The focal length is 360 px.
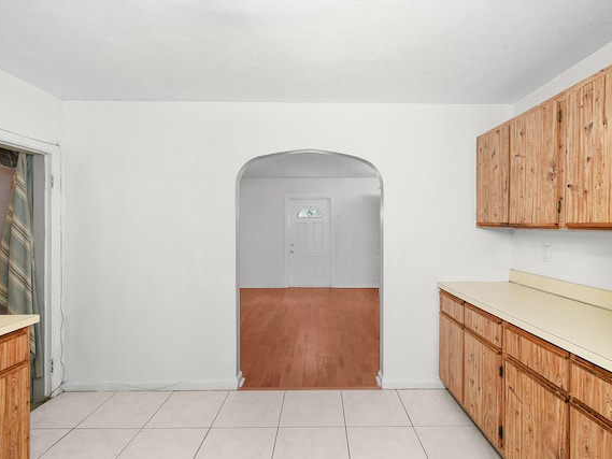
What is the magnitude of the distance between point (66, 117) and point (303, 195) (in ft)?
16.6

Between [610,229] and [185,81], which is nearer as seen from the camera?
[610,229]

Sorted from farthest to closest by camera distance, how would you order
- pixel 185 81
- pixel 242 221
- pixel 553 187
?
pixel 242 221 → pixel 185 81 → pixel 553 187

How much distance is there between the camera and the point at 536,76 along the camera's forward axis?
2.50m

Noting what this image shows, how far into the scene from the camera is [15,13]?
6.10 ft

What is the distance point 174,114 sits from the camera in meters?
3.10

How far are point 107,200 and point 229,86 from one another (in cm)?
145

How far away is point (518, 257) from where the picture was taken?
297 cm

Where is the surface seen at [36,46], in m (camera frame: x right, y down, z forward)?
(-1.62, -1.10, 2.21)

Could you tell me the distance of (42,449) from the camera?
2325mm

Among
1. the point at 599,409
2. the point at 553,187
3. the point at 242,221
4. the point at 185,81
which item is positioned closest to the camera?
the point at 599,409

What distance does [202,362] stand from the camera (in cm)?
310

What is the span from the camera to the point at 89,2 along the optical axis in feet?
5.77

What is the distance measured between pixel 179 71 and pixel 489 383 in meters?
2.90

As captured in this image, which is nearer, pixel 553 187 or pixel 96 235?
pixel 553 187

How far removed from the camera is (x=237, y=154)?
311 cm

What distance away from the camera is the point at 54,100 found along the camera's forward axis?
119 inches

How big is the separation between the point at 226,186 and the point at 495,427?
8.53 ft

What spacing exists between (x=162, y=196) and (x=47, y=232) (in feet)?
3.10

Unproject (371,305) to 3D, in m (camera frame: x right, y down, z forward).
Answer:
(1.16, 1.34, 6.19)

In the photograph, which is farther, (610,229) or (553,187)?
(553,187)

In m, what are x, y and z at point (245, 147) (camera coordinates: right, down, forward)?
(-0.52, -0.71, 3.11)

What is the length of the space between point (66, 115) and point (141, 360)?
2.20 meters
